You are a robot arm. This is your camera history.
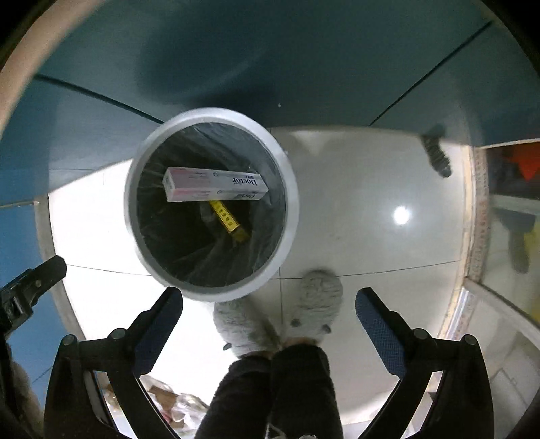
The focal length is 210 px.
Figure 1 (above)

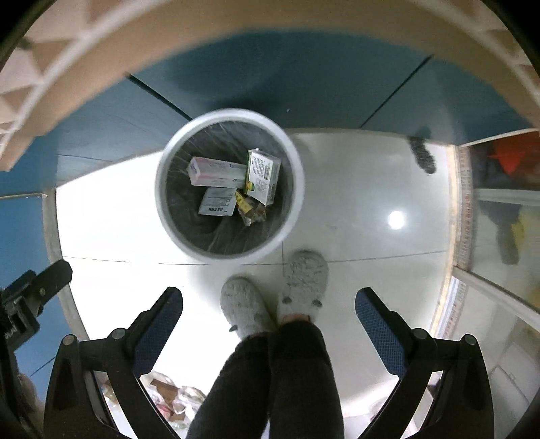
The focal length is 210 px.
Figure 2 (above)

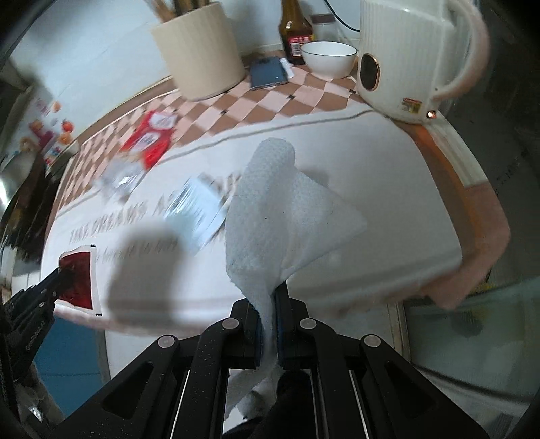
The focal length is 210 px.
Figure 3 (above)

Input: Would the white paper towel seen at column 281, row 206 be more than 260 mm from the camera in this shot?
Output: no
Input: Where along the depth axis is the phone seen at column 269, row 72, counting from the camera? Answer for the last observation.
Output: Looking through the camera, the phone seen at column 269, row 72 is about 353 mm away.
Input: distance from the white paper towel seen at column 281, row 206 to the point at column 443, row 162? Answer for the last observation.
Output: The distance from the white paper towel seen at column 281, row 206 to the point at column 443, row 162 is 271 mm.
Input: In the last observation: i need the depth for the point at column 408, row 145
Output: Along the camera's viewing axis, the point at column 408, row 145 is 236 mm out.
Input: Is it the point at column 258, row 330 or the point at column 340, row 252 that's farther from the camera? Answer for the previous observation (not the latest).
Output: Between the point at column 340, row 252 and the point at column 258, row 330, the one that lies farther from the camera is the point at column 340, row 252.
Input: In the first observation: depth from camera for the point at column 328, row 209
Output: The depth of the point at column 328, row 209 is 423 mm.
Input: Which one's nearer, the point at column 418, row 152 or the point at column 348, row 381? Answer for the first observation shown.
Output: When the point at column 418, row 152 and the point at column 348, row 381 are compared by distance to the camera, the closer is the point at column 418, row 152.
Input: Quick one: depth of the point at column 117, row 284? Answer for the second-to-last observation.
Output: From the lens, the point at column 117, row 284 is about 554 mm away.
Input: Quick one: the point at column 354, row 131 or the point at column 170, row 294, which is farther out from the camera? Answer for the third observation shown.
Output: Between the point at column 170, row 294 and the point at column 354, row 131, the more distant from the lens is the point at column 354, row 131.
